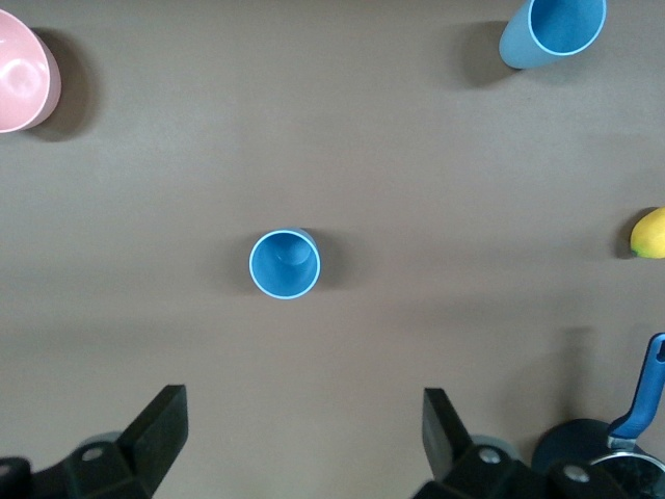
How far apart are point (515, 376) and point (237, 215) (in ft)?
1.526

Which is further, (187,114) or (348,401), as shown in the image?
(348,401)

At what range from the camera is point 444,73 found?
1.669 ft

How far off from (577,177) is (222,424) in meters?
0.615

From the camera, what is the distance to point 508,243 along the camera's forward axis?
0.552 meters

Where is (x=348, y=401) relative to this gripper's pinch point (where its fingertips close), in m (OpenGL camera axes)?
(0.031, -0.164, -0.433)

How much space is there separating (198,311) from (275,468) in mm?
275

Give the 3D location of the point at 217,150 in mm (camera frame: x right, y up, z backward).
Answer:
(-154, 132, -525)

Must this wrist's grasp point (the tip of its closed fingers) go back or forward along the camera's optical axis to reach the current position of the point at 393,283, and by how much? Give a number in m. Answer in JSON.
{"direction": "forward", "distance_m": 0.398}

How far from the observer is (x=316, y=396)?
0.595 meters

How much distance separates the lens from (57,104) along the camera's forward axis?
1.674 feet

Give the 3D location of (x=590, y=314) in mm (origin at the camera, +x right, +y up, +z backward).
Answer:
(368, -91, -574)

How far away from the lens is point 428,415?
138 mm

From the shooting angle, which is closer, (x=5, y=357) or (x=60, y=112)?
(x=60, y=112)

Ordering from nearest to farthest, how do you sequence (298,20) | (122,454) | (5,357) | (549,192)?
(122,454) < (298,20) < (549,192) < (5,357)

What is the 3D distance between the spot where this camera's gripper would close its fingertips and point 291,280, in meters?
0.350

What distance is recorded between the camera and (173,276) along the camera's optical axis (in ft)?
1.828

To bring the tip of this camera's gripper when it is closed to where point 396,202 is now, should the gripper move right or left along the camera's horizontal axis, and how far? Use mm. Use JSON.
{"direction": "right", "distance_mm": 93}

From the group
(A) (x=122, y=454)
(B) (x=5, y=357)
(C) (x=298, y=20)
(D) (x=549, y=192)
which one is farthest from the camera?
(B) (x=5, y=357)

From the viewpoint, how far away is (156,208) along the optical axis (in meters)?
0.539

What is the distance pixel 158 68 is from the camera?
50.5 cm

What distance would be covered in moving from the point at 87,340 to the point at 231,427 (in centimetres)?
24.4

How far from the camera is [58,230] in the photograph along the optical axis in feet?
1.782

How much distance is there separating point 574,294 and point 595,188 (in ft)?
0.491

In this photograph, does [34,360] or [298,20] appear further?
[34,360]

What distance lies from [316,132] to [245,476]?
1.728 feet

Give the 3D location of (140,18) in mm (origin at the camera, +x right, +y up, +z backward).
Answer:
(-241, 289, -493)
